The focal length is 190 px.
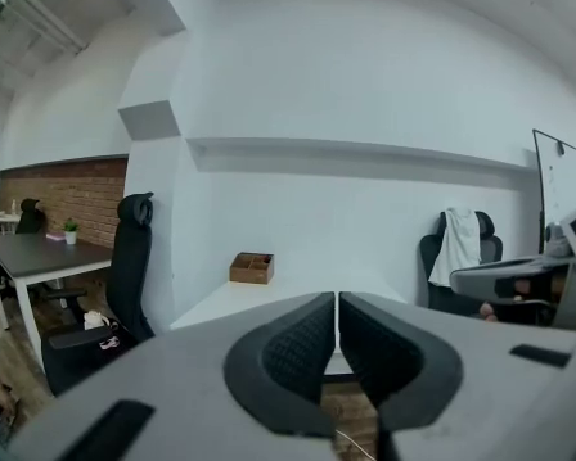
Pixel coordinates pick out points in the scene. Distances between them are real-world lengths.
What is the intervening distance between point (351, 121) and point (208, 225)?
39.54 inches

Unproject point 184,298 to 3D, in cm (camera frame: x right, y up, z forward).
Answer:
(-59.9, -40.0, 110.3)

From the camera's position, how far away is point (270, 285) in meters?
0.980

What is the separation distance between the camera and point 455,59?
0.658m

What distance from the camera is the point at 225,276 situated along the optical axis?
119.2cm

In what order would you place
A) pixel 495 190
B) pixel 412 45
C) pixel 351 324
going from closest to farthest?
pixel 351 324
pixel 412 45
pixel 495 190

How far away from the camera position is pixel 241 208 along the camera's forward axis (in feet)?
3.737

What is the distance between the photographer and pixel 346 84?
2.686 ft

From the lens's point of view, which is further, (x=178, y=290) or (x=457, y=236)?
(x=178, y=290)

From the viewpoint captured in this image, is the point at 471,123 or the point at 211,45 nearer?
the point at 471,123

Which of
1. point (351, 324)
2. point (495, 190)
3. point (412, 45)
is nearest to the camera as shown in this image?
point (351, 324)

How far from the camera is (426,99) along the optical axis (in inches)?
29.53

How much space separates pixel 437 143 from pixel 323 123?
0.651 meters

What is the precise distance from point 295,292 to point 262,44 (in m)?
1.412

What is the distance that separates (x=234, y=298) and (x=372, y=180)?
0.927 m

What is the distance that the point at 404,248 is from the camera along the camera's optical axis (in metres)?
1.026

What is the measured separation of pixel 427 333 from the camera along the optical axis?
0.188ft

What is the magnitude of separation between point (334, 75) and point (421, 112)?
21.09 inches

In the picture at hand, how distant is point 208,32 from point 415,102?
140.0 centimetres

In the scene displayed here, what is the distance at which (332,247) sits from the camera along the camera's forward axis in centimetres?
108.5

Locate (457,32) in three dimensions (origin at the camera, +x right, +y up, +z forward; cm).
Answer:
(118.3, 144.1, 60.4)

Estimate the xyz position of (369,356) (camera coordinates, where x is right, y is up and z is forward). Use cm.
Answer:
(3.5, -6.2, 8.2)

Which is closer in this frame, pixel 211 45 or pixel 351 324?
pixel 351 324
